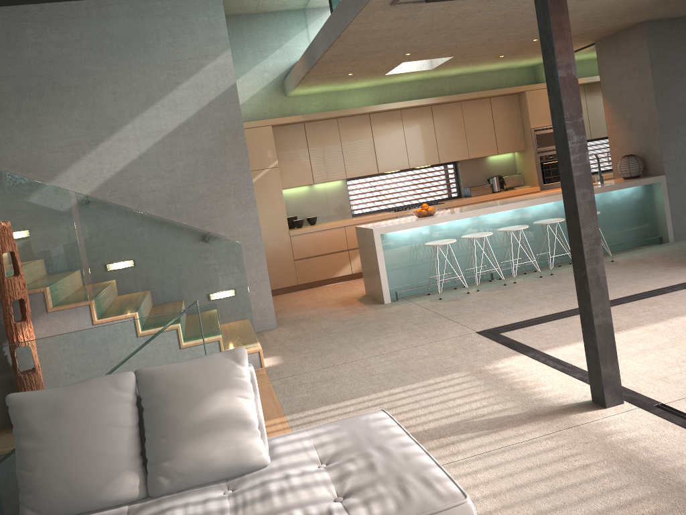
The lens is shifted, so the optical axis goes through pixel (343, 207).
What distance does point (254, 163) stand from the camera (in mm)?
8616

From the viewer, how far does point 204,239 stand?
5.17 metres

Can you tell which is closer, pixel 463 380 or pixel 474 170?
pixel 463 380

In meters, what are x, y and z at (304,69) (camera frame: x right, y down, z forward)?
(-0.50, -1.80, 7.69)

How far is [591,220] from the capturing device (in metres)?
3.32

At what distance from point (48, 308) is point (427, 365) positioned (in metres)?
3.07

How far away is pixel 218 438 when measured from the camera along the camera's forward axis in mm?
2374

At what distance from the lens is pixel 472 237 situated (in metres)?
6.89

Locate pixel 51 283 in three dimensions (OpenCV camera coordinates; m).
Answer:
(-2.40, 0.63, 4.88)

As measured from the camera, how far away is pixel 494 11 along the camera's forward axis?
6.00 meters

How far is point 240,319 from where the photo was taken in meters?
5.24

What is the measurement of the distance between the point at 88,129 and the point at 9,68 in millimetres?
952

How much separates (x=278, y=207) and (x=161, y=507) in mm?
6559

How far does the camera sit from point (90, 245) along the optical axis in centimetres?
494

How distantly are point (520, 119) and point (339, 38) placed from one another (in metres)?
4.86

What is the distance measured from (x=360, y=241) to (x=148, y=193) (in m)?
2.68

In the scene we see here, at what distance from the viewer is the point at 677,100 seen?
7.93 metres

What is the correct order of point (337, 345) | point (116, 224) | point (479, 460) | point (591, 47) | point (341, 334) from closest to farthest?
point (479, 460), point (116, 224), point (337, 345), point (341, 334), point (591, 47)

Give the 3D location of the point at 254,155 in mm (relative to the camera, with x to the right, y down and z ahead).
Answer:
(-1282, -764, 8614)

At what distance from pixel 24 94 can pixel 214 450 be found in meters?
5.03

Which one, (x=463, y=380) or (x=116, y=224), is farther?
(x=116, y=224)

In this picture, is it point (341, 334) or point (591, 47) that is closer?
point (341, 334)

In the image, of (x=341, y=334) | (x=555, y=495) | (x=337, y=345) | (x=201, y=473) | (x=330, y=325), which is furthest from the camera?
(x=330, y=325)
